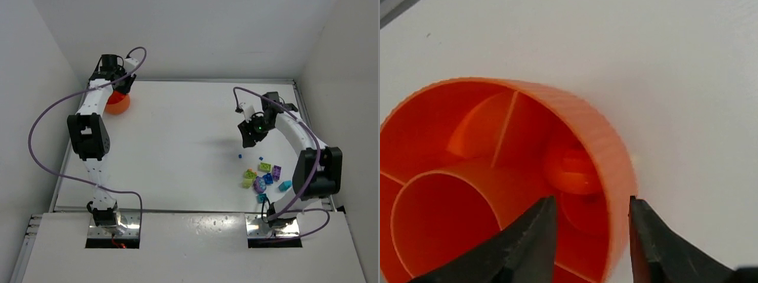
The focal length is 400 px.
1. Distance of the orange brick near x=573, y=170 from the gripper fingertips, in centimetres? Answer in JSON.
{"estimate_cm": 8}
2. Find: distance between gripper tips and the orange divided bowl near x=611, y=158. [centimetres] Answer in JSON.
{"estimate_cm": 7}
